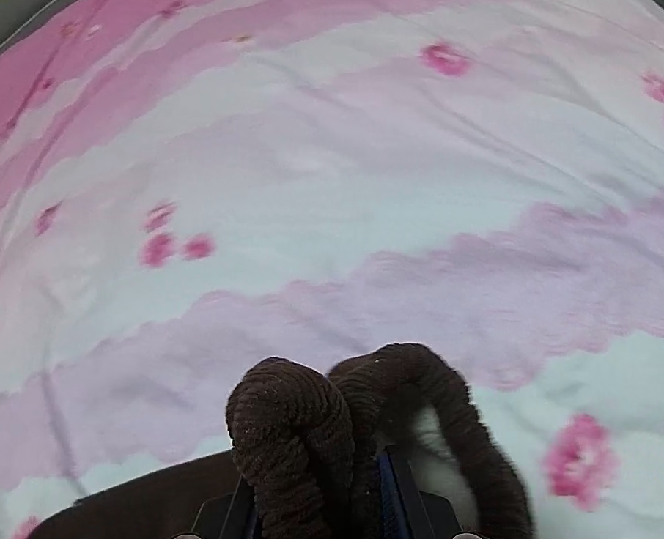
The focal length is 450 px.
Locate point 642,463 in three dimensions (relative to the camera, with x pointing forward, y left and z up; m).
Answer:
(0.246, -0.225, -0.129)

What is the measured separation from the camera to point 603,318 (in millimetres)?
295

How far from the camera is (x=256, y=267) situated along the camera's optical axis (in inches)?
15.65

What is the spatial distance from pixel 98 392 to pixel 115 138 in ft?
1.30

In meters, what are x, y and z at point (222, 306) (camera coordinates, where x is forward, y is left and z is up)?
(0.387, 0.095, -0.031)

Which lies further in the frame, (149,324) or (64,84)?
(64,84)

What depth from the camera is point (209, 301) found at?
1.289 ft

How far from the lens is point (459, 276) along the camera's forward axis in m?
0.34

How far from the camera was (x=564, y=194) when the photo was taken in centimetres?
34.2

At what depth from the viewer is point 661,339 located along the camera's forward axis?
0.27m

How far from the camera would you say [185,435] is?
1.155 feet

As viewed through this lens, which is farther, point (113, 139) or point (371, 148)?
point (113, 139)

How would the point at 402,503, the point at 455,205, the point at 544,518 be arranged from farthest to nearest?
1. the point at 455,205
2. the point at 544,518
3. the point at 402,503

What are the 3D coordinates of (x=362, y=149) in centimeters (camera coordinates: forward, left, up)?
(43.0, -2.9, 11.7)

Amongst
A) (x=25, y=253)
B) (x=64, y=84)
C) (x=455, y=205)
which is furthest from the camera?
(x=64, y=84)

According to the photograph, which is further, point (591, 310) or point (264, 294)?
point (264, 294)

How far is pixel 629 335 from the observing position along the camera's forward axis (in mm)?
283

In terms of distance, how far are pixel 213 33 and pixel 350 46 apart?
0.952ft

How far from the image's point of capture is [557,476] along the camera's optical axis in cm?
26.5

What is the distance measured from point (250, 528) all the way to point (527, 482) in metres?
0.26

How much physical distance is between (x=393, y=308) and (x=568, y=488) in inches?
7.56

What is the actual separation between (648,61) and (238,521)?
21.47 inches

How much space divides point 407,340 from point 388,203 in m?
0.12
